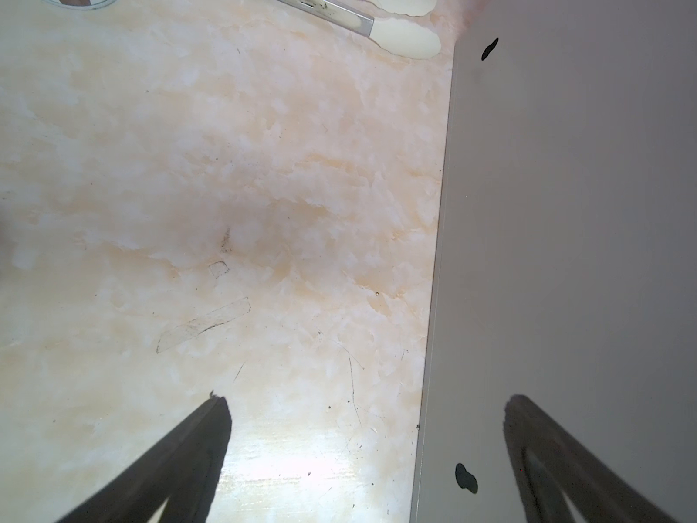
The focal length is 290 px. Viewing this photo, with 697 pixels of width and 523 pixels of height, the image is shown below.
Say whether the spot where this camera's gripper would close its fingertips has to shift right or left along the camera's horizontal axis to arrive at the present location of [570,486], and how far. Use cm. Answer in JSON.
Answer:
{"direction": "right", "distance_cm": 4.6}

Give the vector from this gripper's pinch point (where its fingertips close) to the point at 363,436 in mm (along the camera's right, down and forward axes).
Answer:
(9, 97, 167)

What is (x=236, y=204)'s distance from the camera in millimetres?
256

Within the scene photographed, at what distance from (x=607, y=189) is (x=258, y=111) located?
0.911 feet

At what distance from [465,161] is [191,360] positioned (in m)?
0.304

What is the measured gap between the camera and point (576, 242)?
17.5 centimetres

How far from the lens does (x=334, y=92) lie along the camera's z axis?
30.4 cm

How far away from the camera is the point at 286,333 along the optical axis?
0.835 feet

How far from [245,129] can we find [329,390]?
230mm

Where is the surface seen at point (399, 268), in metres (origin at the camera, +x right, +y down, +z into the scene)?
(0.054, 0.006, 0.300)

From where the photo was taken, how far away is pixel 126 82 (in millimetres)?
241

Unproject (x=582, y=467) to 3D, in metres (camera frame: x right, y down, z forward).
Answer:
(0.052, 0.043, 0.064)

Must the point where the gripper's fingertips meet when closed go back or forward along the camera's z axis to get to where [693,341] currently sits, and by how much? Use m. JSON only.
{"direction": "forward", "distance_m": 0.024}

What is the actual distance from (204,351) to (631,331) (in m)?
0.270

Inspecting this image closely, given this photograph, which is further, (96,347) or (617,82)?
(96,347)

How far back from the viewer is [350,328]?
27.4 cm

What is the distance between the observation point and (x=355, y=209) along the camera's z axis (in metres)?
0.292

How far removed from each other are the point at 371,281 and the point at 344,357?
0.071m

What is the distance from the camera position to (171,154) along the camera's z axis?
245mm

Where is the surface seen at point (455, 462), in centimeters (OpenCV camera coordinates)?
(8.5, 14.7, 23.2)

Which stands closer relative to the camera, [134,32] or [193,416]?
[193,416]

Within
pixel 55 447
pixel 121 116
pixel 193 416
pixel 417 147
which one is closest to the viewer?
pixel 193 416

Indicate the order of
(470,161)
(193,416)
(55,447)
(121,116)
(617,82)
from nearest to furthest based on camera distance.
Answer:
(193,416) < (617,82) < (55,447) < (121,116) < (470,161)

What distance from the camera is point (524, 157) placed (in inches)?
8.95

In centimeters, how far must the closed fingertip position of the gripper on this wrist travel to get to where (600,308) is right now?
15.0

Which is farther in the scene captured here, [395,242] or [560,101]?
[395,242]

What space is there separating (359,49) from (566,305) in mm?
315
